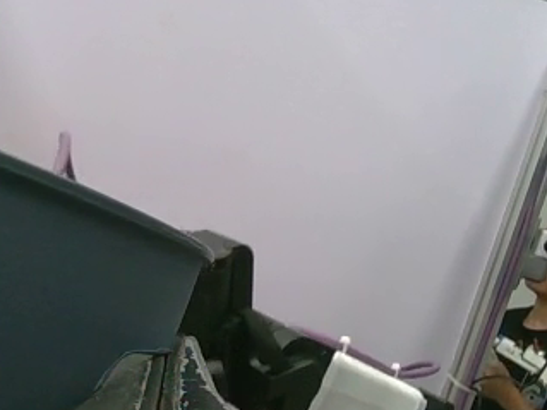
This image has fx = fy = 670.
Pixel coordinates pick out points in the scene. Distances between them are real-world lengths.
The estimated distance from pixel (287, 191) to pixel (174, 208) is 143 mm.
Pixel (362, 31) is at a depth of 844 mm.
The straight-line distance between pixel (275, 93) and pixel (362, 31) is 132 mm.
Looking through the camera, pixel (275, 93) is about 828 mm away.
